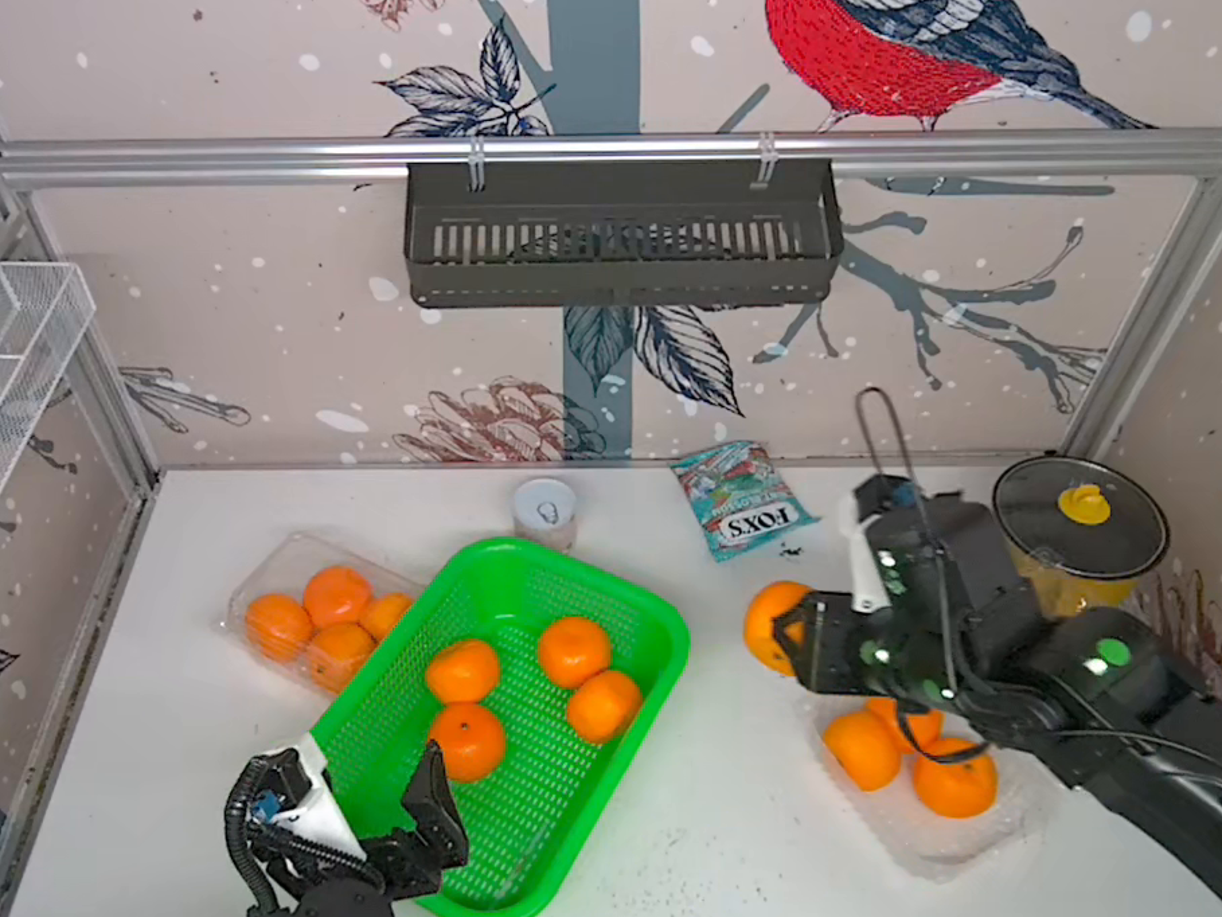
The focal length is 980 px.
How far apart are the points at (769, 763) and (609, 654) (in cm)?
19.2
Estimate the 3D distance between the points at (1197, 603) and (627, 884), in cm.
67.0
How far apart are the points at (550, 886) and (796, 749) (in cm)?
31.3
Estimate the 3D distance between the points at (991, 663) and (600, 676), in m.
0.484
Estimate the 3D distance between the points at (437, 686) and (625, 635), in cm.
20.0
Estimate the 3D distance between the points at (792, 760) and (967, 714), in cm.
46.6
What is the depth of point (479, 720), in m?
0.938
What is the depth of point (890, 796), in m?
0.929
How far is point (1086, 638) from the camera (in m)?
0.492
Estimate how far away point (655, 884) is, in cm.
89.4
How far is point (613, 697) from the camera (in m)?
0.933
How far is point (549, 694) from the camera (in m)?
1.016
